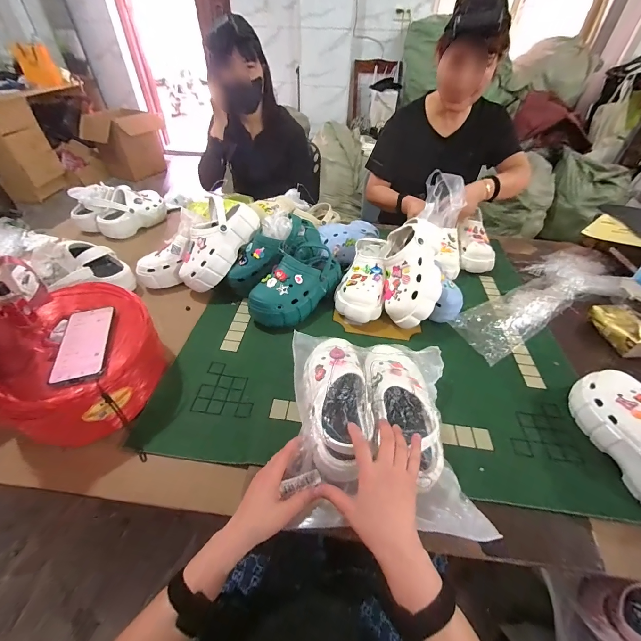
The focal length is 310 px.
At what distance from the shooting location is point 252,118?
1.149 m

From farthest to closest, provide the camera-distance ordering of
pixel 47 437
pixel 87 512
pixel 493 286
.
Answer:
pixel 87 512 > pixel 493 286 > pixel 47 437

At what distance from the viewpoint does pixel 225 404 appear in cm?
59.7

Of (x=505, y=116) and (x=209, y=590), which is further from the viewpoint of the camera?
(x=505, y=116)

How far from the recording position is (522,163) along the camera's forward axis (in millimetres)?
1051

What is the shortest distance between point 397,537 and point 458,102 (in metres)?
1.154

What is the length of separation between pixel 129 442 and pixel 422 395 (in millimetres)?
501

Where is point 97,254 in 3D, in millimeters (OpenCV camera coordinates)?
(-529, -156, 732)

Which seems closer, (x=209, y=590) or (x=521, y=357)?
(x=209, y=590)

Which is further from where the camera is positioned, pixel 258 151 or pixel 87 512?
pixel 258 151

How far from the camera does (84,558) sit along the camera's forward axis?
0.957 metres

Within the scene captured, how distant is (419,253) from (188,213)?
0.576m

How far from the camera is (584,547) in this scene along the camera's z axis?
46.2 centimetres

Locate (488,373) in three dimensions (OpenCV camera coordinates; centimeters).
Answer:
(36.7, 11.7, 67.7)

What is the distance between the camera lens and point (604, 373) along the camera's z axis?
1.955 feet

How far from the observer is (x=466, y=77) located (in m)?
0.900

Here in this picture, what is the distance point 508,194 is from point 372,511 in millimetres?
1191

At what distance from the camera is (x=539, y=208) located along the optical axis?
7.673ft

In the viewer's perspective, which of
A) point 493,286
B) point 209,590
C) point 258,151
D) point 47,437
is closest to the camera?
point 209,590

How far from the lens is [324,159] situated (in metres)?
2.404

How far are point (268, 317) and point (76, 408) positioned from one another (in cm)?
37.8

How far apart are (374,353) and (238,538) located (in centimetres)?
35.5

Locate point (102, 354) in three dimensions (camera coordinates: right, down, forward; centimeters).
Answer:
(-35.4, 5.6, 50.2)
